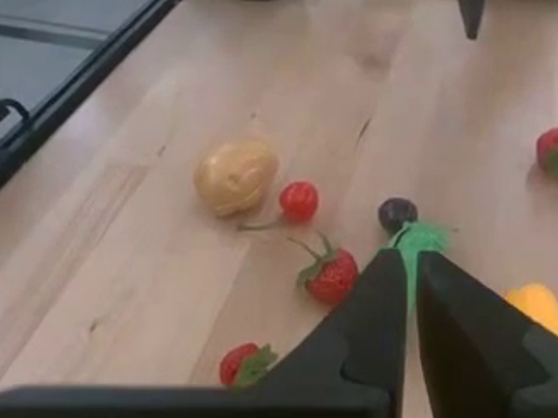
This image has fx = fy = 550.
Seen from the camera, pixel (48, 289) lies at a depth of 346 millimeters.
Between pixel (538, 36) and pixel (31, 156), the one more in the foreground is pixel (31, 156).
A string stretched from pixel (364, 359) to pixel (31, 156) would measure 425 millimeters.
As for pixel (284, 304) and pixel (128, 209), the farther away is pixel (128, 209).
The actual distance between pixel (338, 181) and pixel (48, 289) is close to 194 millimeters.
